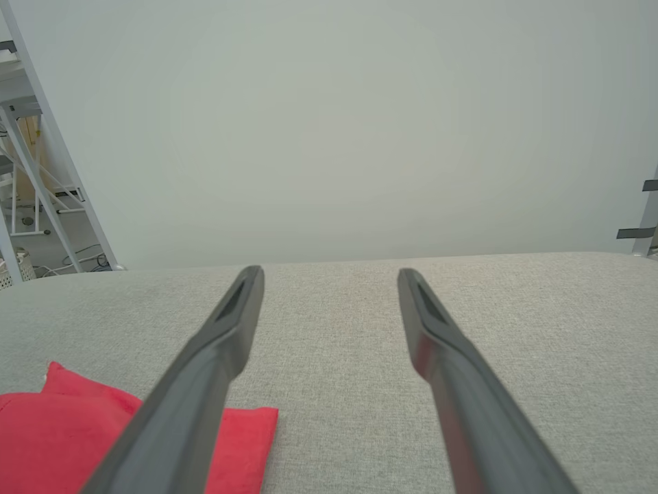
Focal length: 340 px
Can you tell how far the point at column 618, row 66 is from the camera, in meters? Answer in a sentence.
Along the camera's viewing axis, the point at column 618, row 66 is 0.526 meters out.
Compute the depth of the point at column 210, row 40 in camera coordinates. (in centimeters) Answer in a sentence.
From the viewpoint of this photo, the point at column 210, row 40 is 59.9 centimeters away.
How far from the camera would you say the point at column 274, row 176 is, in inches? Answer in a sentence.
Along the camera's viewing axis, the point at column 274, row 176 is 27.6 inches out.
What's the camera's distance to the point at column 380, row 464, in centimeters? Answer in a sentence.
In camera coordinates, the point at column 380, row 464 has a depth of 22.5 centimeters.
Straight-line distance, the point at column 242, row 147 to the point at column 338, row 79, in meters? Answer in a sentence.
The distance of the point at column 242, row 147 from the point at column 338, row 79 is about 0.235 meters.
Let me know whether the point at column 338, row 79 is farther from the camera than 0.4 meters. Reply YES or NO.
YES
